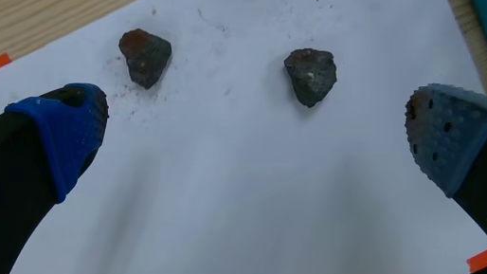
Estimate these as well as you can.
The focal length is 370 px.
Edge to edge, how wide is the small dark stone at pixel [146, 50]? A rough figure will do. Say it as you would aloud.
One inch
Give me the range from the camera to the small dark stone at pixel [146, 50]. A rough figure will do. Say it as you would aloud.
Seven inches
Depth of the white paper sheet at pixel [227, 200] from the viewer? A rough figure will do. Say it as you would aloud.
Eight inches
